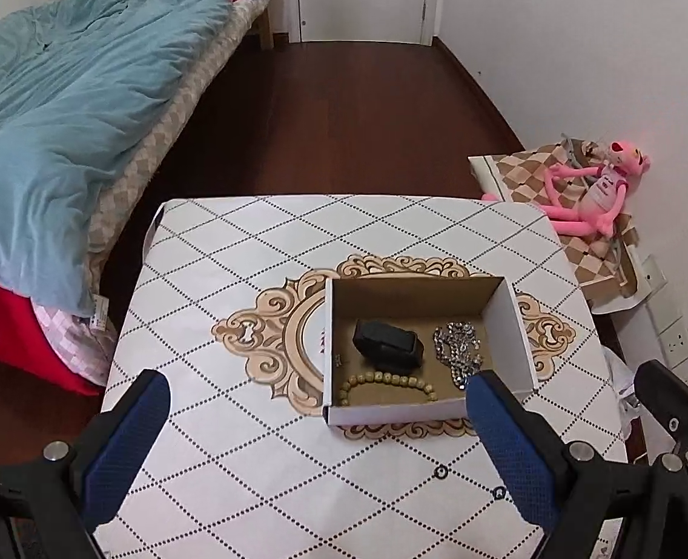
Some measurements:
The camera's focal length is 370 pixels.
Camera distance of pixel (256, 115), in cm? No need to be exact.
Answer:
around 144 cm
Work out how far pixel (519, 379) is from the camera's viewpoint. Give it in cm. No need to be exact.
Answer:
around 31 cm
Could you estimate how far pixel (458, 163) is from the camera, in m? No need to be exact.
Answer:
around 1.30 m
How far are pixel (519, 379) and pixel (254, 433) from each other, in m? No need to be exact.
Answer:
around 0.25 m
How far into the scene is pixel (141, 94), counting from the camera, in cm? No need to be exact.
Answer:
around 55 cm
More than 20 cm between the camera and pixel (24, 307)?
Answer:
yes
